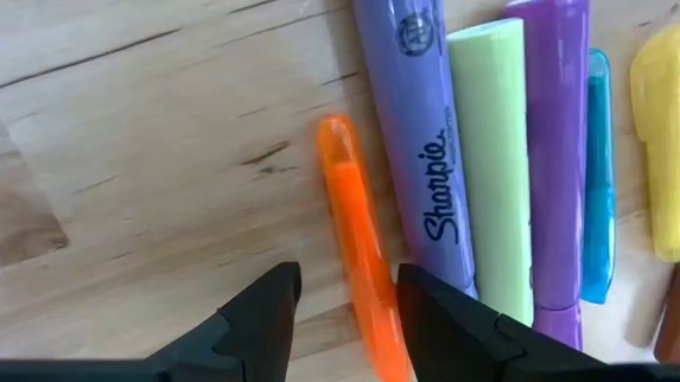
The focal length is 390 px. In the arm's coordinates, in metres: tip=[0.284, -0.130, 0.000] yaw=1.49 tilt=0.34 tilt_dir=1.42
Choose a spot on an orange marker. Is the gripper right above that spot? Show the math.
Orange marker: pixel (367, 267)
Going straight down, the gripper lands at: (351, 284)
Gap right in the picture ≈ 0.002 m
Gap up in the picture ≈ 0.008 m
Picture right, in the arm's axes = (cos(yaw), sin(yaw)) = (cos(1.49), sin(1.49)) = (0.081, 0.997)
Picture up, in the arm's axes = (-sin(yaw), cos(yaw)) = (-0.997, 0.081)
Move = gap right × picture right + gap up × picture up = 0.002 × (0.081, 0.997) + 0.008 × (-0.997, 0.081) = (-0.008, 0.003) m
Goal = tip + move = (0.284, -0.130) + (-0.008, 0.003) = (0.276, -0.127) m
Distance to move = √((-0.008)² + 0.003²) = 0.009 m
Lined up (within 0.02 m)? 0.009 < 0.02, so yes
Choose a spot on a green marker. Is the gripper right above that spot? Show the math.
Green marker: pixel (485, 45)
Going straight down, the gripper lands at: (351, 284)
Gap right in the picture ≈ 0.025 m
Gap up in the picture ≈ 0.062 m
Picture right, in the arm's axes = (cos(yaw), sin(yaw)) = (cos(1.49), sin(1.49)) = (0.081, 0.997)
Picture up, in the arm's axes = (-sin(yaw), cos(yaw)) = (-0.997, 0.081)
Move = gap right × picture right + gap up × picture up = 0.025 × (0.081, 0.997) + 0.062 × (-0.997, 0.081) = (-0.060, 0.030) m
Goal = tip + move = (0.284, -0.130) + (-0.060, 0.030) = (0.224, -0.100) m
Distance to move = √((-0.060)² + 0.030²) = 0.067 m
Lined up (within 0.02 m)? 0.067 ≥ 0.02, so no
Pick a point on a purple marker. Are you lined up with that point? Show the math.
Purple marker: pixel (401, 25)
Going straight down, the gripper lands at: (351, 284)
Gap right in the picture ≈ 0.005 m
Gap up in the picture ≈ 0.066 m
Picture right, in the arm's axes = (cos(yaw), sin(yaw)) = (cos(1.49), sin(1.49)) = (0.081, 0.997)
Picture up, in the arm's axes = (-sin(yaw), cos(yaw)) = (-0.997, 0.081)
Move = gap right × picture right + gap up × picture up = 0.005 × (0.081, 0.997) + 0.066 × (-0.997, 0.081) = (-0.065, 0.010) m
Goal = tip + move = (0.284, -0.130) + (-0.065, 0.010) = (0.219, -0.120) m
Distance to move = √((-0.065)² + 0.010²) = 0.066 m
Lined up (within 0.02 m)? 0.066 ≥ 0.02, so no
